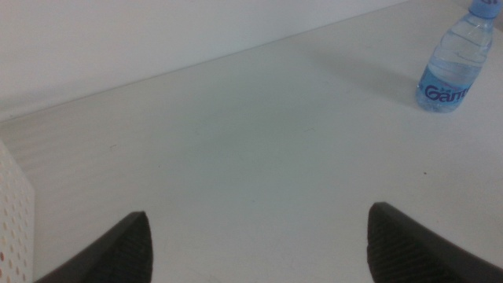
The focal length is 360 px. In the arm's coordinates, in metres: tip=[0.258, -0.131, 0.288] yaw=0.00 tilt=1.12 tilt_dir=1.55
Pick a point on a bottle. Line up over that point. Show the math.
Bottle: pixel (451, 67)
Where the gripper would land: below the image
Offset right in the image ≈ 0.264 m
Offset up in the image ≈ 0.324 m
Image right, in the arm's axes = (cos(yaw), sin(yaw)) = (cos(0.00), sin(0.00)) = (1.000, 0.000)
Image up, in the arm's axes = (-sin(yaw), cos(yaw)) = (0.000, 1.000)
Move = offset right · image right + offset up · image up = 0.264 · (1.000, 0.000) + 0.324 · (0.000, 1.000) = (0.264, 0.324) m
Target = tip + move = (0.258, -0.131) + (0.264, 0.324) = (0.522, 0.193) m
Distance to move = √(0.264² + 0.324²) = 0.418 m
Already lined up (within 0.02 m)? 0.418 ≥ 0.02, so no
